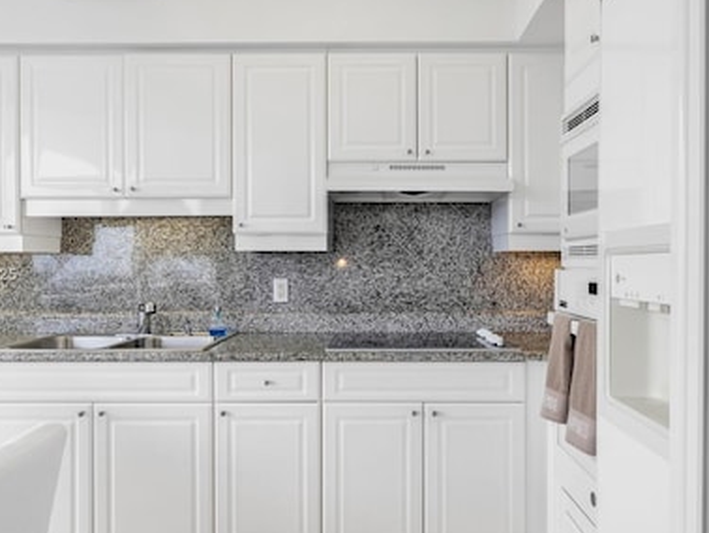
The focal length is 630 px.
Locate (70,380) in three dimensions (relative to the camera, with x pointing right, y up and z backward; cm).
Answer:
(-108, -44, -244)

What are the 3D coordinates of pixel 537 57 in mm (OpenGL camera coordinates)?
(776, 884, -2641)

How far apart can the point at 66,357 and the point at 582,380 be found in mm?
1878

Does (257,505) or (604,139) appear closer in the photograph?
(604,139)

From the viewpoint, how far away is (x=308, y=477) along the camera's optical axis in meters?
2.39

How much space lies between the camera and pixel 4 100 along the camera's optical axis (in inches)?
108

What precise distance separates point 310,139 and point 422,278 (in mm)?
843

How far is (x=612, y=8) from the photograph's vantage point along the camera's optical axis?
1.24 m

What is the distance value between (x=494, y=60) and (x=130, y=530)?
7.82ft

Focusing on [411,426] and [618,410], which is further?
[411,426]

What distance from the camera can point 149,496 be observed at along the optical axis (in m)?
2.41

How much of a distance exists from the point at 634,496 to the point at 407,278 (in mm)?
1908

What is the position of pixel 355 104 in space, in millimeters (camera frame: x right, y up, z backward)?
(7, 686, -2669)

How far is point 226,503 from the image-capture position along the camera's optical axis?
240 cm

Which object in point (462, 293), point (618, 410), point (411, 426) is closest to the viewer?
point (618, 410)

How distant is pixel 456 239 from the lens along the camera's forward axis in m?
2.99

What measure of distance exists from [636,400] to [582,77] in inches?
36.7

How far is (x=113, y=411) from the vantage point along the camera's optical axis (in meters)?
2.43

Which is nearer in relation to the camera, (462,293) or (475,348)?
(475,348)

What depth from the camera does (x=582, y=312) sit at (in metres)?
1.73

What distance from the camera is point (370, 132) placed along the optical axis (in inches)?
105

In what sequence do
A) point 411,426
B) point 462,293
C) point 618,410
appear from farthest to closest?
point 462,293
point 411,426
point 618,410

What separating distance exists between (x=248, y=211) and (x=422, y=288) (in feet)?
2.94
